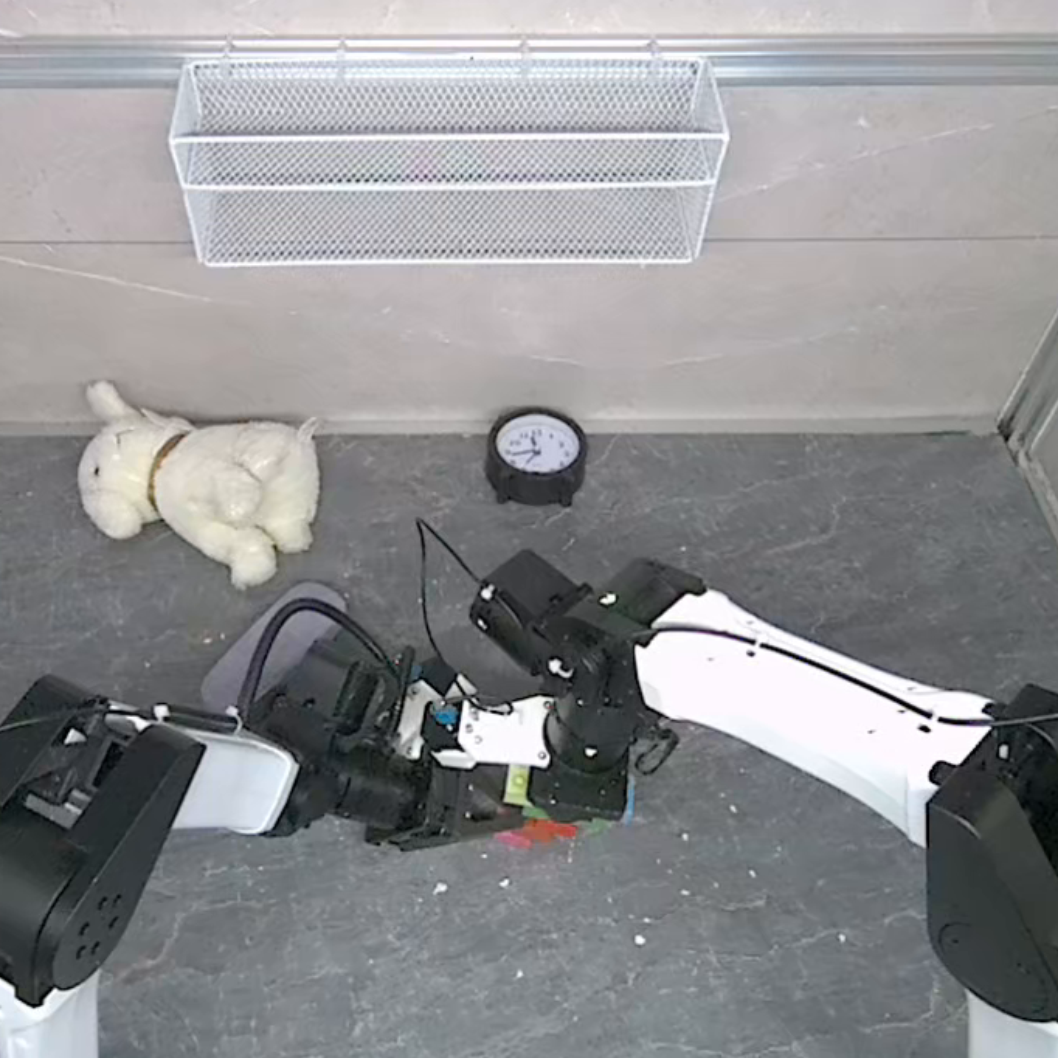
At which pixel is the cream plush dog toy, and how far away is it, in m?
(236, 494), 1.030 m
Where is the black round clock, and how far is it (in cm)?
(534, 455), 117.8 cm
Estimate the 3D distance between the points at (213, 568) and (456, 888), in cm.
38.9
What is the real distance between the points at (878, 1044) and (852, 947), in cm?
7.1
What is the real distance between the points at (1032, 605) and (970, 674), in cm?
11.8
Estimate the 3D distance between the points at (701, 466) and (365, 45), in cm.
55.1
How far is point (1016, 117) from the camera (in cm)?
99.0
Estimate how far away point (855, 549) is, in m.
1.134
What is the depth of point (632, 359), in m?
1.197
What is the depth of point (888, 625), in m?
1.069
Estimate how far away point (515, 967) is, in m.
0.867
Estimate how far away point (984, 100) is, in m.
0.977
